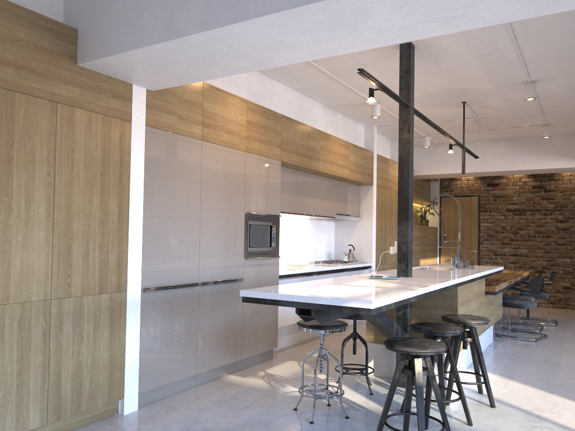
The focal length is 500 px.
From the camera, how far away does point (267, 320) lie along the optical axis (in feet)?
15.9

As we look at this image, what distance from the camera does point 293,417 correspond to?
337 centimetres

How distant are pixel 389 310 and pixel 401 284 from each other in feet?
3.36

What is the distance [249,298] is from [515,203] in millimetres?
8179

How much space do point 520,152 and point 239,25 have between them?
22.3 feet

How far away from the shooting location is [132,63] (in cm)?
301

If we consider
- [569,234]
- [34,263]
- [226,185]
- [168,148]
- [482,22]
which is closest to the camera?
[482,22]

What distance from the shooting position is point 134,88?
3.43 m

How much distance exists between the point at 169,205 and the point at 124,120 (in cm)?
69

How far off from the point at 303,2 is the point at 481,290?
146 inches

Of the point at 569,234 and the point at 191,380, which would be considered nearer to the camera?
the point at 191,380

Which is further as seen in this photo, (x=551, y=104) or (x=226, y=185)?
(x=551, y=104)

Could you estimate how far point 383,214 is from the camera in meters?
7.54

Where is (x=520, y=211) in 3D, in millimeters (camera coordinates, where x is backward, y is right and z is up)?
(-9525, 4452, 216)

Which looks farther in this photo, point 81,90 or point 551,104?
point 551,104

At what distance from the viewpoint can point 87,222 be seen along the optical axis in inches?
123

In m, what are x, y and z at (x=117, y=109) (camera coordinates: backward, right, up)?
(-3.31, -1.13, 0.75)

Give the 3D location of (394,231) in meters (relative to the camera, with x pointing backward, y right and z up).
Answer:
(-7.97, 1.71, -0.13)

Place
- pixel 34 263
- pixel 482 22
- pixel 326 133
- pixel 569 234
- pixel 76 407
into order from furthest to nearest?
pixel 569 234, pixel 326 133, pixel 76 407, pixel 34 263, pixel 482 22

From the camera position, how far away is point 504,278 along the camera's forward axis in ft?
20.7

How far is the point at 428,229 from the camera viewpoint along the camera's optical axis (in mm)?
9607

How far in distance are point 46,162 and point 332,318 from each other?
1882 mm

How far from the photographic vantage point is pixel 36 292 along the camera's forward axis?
9.27ft
